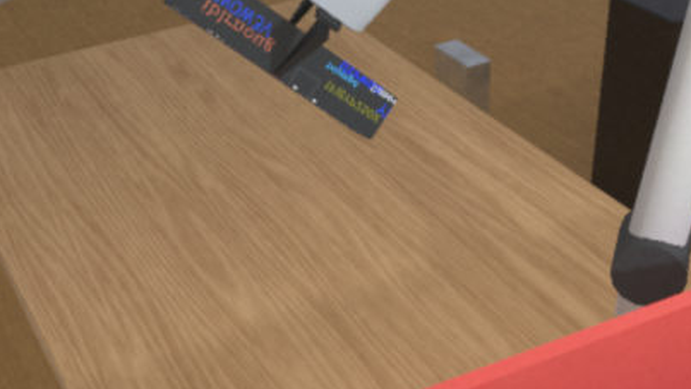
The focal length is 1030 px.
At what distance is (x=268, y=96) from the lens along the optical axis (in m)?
1.407

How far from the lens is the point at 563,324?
96.6 centimetres

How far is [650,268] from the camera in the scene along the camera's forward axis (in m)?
0.760

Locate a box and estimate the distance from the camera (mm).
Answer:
(276,45), 779 mm

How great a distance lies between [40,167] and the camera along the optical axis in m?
1.272

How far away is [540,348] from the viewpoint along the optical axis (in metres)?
0.605

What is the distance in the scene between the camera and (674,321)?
0.634 m
